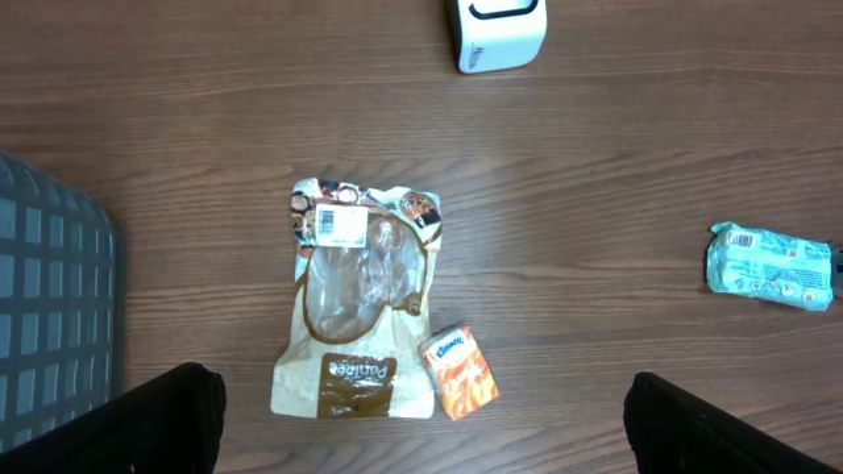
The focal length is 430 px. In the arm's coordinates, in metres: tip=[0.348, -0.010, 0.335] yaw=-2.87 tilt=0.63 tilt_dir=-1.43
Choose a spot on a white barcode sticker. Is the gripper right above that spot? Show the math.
White barcode sticker: pixel (340, 219)
Where the gripper would land: (391, 328)
Offset right in the picture ≈ -0.051 m
Offset up in the picture ≈ 0.103 m
Picture right, in the arm's axes = (cos(yaw), sin(yaw)) = (cos(-2.87), sin(-2.87)) = (-0.963, -0.268)
Picture up, in the arm's axes = (-sin(yaw), cos(yaw)) = (0.268, -0.963)
Move = offset right · picture right + offset up · picture up = -0.051 · (-0.963, -0.268) + 0.103 · (0.268, -0.963) = (0.077, -0.086) m
New position = tip + move = (0.348, -0.010) + (0.077, -0.086) = (0.425, -0.096) m
Length of the move = √(0.077² + (-0.086)²) = 0.115 m
Lined up (within 0.02 m)? 0.115 ≥ 0.02, so no
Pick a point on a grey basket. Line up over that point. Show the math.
Grey basket: pixel (62, 270)
Where the gripper would land: (391, 328)
Offset right in the picture ≈ -0.244 m
Offset up in the picture ≈ 0.043 m
Picture right, in the arm's axes = (cos(yaw), sin(yaw)) = (cos(-2.87), sin(-2.87)) = (-0.963, -0.268)
Picture up, in the arm's axes = (-sin(yaw), cos(yaw)) = (0.268, -0.963)
Move = offset right · picture right + offset up · picture up = -0.244 · (-0.963, -0.268) + 0.043 · (0.268, -0.963) = (0.246, 0.024) m
New position = tip + move = (0.348, -0.010) + (0.246, 0.024) = (0.594, 0.014) m
Length of the move = √(0.246² + 0.024²) = 0.247 m
Lined up before moving (within 0.02 m)? 0.247 ≥ 0.02, so no
